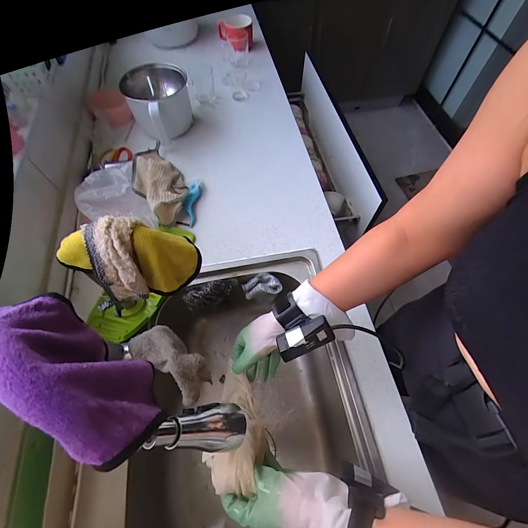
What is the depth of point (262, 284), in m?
0.576
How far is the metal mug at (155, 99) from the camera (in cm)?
71.1
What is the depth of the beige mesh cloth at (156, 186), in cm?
64.9
